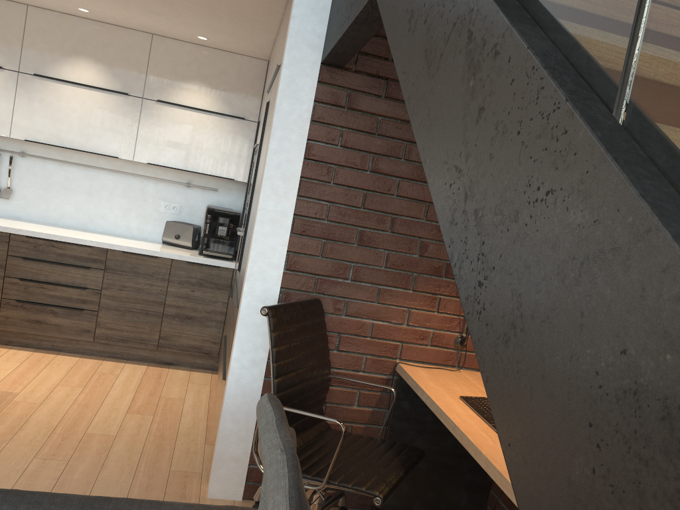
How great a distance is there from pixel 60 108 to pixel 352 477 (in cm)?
354

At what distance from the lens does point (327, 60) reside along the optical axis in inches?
97.8

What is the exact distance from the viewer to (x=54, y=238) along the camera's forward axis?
4.12 meters

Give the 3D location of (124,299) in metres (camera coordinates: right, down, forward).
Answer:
(-1.56, 0.32, 4.27)

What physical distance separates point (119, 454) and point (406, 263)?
5.60 feet

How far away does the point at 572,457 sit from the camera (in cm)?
46

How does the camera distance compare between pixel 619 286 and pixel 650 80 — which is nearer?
pixel 619 286

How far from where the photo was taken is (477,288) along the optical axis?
67 centimetres

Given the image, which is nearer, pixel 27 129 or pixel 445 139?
pixel 445 139

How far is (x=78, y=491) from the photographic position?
2546 millimetres

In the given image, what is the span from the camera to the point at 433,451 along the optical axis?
2.84 metres

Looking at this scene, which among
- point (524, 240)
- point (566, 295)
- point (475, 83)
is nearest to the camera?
point (566, 295)

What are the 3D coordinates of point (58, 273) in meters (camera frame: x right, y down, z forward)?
(-1.99, 0.13, 4.16)

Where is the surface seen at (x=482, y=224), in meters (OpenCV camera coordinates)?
(0.17, -0.04, 0.69)

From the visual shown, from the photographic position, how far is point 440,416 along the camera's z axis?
2.18 m

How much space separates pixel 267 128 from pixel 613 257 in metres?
2.66

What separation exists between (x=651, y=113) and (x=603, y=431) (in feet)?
0.88

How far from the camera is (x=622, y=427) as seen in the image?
0.41 m

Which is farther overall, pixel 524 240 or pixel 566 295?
pixel 524 240

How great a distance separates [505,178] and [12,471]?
9.00 ft

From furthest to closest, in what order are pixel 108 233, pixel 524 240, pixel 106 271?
pixel 108 233
pixel 106 271
pixel 524 240

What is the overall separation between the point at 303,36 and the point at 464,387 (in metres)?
1.65

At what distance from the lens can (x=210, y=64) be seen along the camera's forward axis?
4.44 metres
